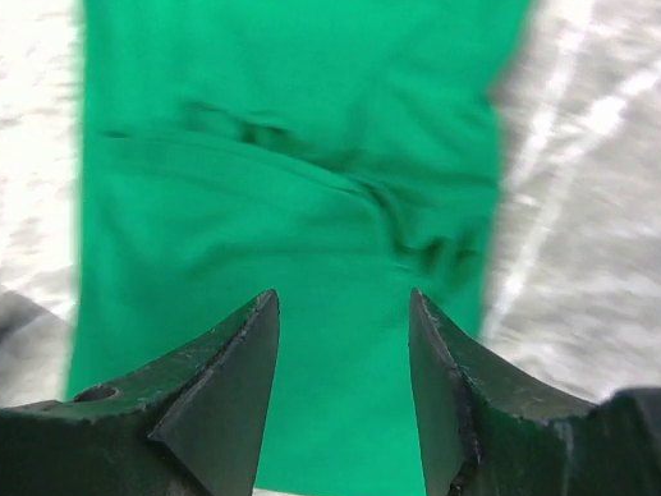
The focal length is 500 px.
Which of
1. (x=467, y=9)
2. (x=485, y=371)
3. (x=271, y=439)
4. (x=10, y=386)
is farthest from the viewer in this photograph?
(x=10, y=386)

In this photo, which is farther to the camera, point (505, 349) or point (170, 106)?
point (170, 106)

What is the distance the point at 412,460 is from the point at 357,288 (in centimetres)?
9.6

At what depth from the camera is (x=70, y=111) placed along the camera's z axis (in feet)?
1.022

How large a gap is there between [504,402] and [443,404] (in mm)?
15

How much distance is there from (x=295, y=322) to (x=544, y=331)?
0.130m

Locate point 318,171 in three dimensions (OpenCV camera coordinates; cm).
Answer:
(-0.6, -4.0, 26.8)

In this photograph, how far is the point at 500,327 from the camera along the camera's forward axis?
0.256m

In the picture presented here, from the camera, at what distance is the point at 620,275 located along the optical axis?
0.239m

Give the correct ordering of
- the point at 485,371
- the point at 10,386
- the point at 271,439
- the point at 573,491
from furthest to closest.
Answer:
1. the point at 10,386
2. the point at 271,439
3. the point at 485,371
4. the point at 573,491

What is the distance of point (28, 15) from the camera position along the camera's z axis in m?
0.314

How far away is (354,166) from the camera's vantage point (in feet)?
0.862

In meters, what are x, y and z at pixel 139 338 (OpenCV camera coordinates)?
(-0.112, 0.053, 0.303)

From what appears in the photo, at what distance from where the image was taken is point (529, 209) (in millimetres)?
248

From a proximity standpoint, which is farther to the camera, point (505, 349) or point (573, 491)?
point (505, 349)

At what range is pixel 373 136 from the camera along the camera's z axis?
10.20 inches

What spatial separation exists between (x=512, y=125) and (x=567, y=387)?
13.6cm

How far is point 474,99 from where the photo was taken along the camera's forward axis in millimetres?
246

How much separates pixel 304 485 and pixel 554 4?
0.930ft

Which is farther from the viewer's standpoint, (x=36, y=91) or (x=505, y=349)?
(x=36, y=91)

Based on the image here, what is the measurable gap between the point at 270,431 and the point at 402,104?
191 mm

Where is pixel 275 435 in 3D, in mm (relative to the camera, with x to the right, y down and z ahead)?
(-30, 104, 281)

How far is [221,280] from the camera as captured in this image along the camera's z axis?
28.7cm
